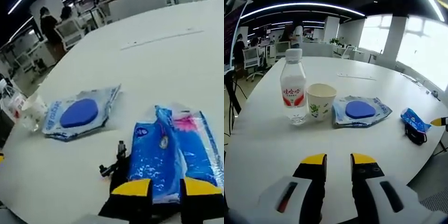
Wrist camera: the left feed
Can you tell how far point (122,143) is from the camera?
23 cm

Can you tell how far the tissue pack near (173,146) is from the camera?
16 cm

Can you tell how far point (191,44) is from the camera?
37 cm

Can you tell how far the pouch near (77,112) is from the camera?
36 cm

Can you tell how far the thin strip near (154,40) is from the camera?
48 cm

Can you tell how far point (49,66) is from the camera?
414 cm

